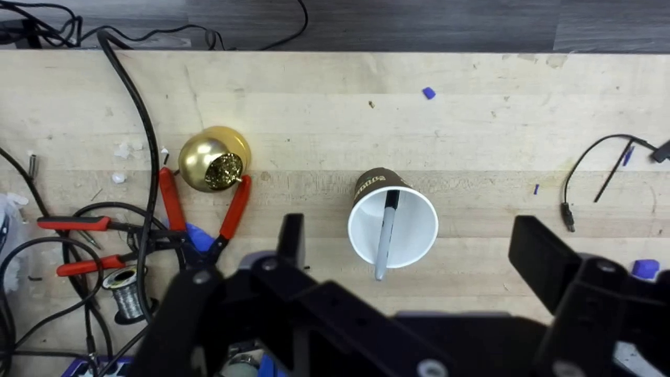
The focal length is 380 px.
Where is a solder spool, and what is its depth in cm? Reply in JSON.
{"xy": [126, 294], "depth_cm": 47.0}
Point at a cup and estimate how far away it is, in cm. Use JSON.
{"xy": [374, 183], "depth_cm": 39.5}
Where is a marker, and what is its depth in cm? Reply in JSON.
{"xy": [386, 236], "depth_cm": 39.9}
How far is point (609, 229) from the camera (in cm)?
50.1
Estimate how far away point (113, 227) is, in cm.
46.8
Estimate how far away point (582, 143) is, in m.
0.459
